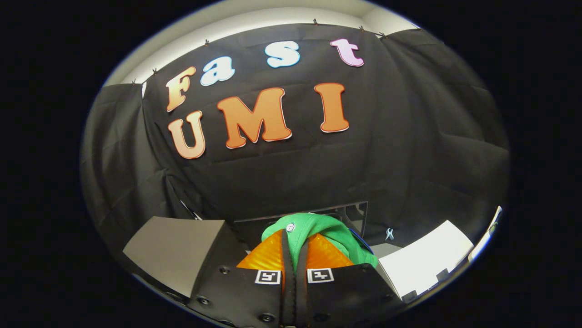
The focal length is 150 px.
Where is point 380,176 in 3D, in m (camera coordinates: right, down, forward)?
(0.548, 0.046, 0.833)

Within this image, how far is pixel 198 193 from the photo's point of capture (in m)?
0.987

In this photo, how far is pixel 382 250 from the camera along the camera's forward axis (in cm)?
94.9

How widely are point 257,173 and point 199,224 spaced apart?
52.8cm

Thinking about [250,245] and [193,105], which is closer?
[250,245]

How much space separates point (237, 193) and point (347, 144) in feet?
2.482

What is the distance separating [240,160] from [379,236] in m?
1.278

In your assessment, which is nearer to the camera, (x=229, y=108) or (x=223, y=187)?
(x=229, y=108)

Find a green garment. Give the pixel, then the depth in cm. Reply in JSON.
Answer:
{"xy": [313, 230], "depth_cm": 12.0}

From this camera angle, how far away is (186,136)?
0.788 m

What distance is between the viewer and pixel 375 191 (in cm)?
86.9

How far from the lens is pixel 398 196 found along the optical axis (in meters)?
0.855

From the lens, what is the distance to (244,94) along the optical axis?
70.5 cm

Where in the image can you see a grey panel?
(175, 248)

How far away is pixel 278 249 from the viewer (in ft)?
0.317

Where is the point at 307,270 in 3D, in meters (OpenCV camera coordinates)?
(0.008, 0.066, 0.066)

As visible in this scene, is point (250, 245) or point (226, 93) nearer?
point (250, 245)

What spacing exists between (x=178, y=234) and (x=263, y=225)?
279 mm

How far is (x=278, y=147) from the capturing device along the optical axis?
2.613 feet

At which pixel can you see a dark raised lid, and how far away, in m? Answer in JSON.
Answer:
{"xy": [350, 216], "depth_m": 0.374}
